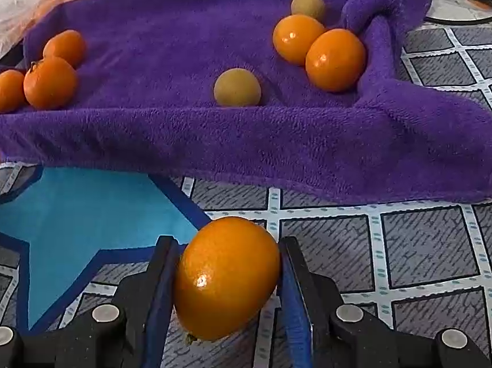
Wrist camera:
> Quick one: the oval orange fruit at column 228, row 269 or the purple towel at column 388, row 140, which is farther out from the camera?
The purple towel
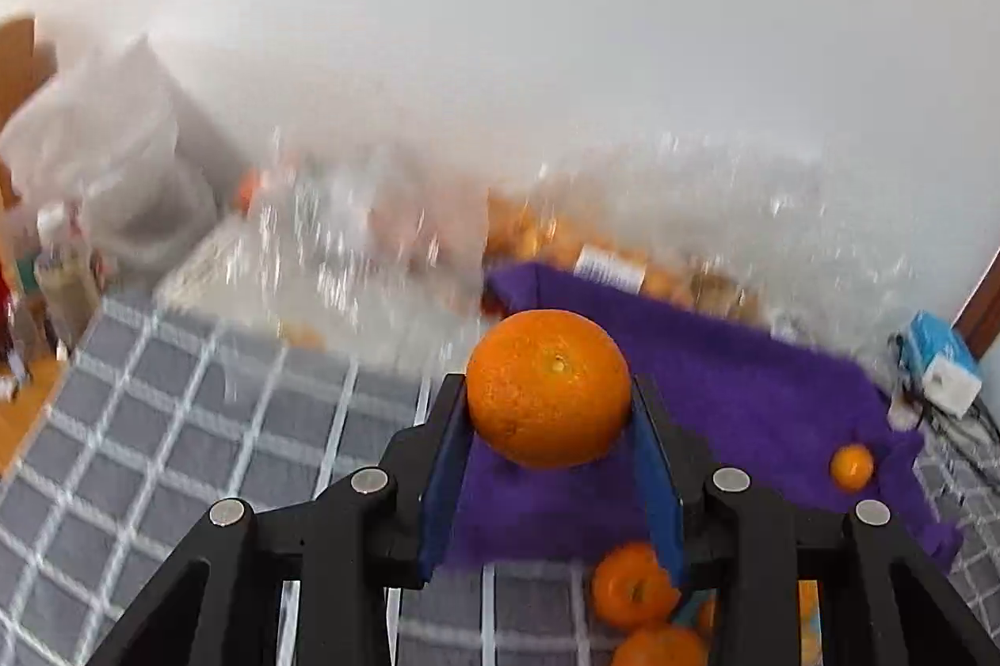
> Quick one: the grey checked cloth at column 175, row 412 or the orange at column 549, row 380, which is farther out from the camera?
The grey checked cloth
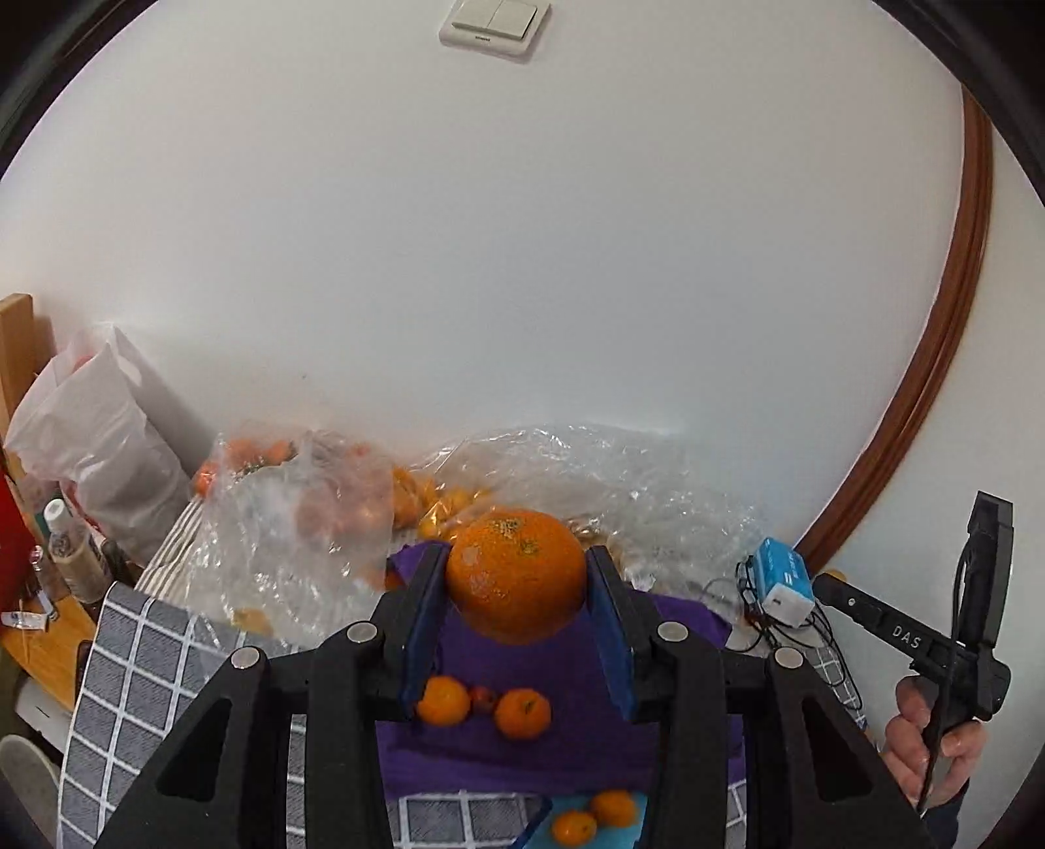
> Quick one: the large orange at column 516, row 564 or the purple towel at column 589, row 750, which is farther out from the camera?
The purple towel
